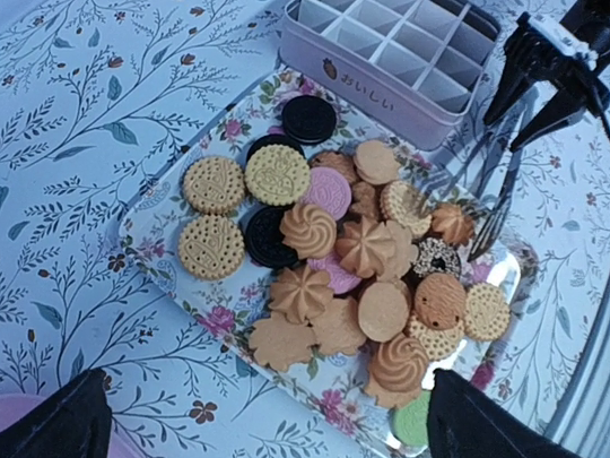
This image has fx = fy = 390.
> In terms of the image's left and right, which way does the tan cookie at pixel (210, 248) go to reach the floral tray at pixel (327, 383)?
Right
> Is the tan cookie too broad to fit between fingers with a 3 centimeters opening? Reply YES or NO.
YES
